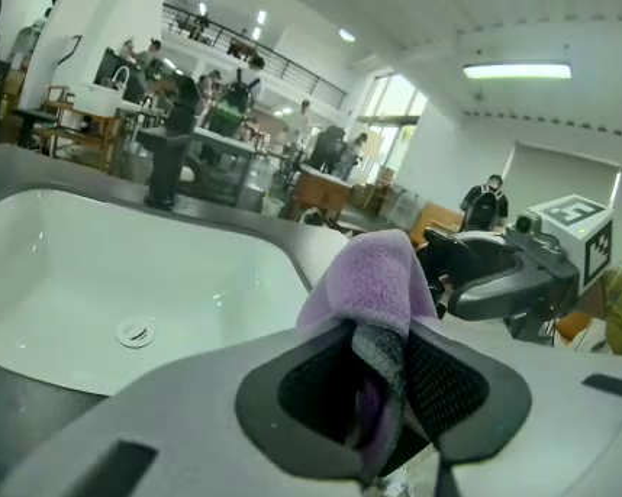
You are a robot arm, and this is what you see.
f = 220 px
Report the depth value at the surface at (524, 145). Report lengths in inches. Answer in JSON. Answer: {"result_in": 87.5}
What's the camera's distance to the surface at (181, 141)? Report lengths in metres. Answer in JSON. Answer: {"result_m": 0.315}
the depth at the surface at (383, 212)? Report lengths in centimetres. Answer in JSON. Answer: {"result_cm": 415.6}
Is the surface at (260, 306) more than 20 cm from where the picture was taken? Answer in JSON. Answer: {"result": true}
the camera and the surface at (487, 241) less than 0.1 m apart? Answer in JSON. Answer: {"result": false}
